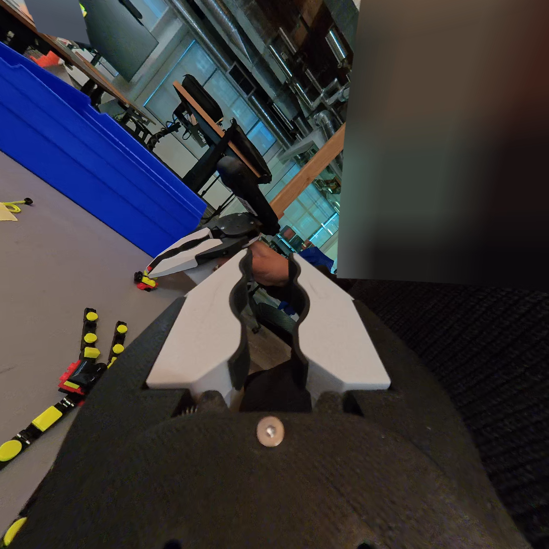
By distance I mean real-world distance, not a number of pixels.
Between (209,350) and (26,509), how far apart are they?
0.412 feet

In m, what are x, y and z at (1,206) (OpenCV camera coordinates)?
(-0.261, -0.065, 0.221)

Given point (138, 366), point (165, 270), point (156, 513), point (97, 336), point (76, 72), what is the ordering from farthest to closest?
point (76, 72) → point (165, 270) → point (97, 336) → point (138, 366) → point (156, 513)

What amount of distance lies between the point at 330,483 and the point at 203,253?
275 millimetres

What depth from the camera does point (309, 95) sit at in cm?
391.8

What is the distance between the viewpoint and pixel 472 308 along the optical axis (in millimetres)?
177

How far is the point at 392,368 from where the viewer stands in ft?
0.221

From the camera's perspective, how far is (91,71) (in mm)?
2628

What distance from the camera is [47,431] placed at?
130 millimetres

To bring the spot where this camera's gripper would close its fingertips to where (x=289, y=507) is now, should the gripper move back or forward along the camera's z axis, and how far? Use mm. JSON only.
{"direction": "back", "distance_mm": 112}

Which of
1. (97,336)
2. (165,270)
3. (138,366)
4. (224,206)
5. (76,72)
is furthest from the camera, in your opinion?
(76,72)

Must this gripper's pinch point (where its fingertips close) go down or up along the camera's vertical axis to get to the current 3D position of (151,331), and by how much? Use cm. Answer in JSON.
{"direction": "down", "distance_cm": 3.4}

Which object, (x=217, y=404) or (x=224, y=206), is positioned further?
(x=224, y=206)

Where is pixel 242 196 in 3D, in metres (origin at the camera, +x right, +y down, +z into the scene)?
(-0.042, -0.103, 0.301)

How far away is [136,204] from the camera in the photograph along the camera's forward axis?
0.334 m

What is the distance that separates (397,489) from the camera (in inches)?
1.67

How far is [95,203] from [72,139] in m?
0.079

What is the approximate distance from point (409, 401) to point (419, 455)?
0.048 ft

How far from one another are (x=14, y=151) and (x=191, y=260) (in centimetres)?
26.0

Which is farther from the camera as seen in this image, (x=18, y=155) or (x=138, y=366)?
(x=18, y=155)

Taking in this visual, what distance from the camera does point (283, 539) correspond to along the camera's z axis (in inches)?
1.46

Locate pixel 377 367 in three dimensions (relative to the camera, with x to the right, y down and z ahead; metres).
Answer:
(0.030, 0.027, 0.068)

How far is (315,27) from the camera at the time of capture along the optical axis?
9.848 ft

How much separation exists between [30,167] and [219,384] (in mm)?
416

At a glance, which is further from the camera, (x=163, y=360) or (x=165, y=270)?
(x=165, y=270)

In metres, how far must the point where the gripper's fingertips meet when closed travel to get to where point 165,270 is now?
0.194

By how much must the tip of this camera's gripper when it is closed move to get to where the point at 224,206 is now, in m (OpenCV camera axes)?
(-0.643, -0.858, 2.783)
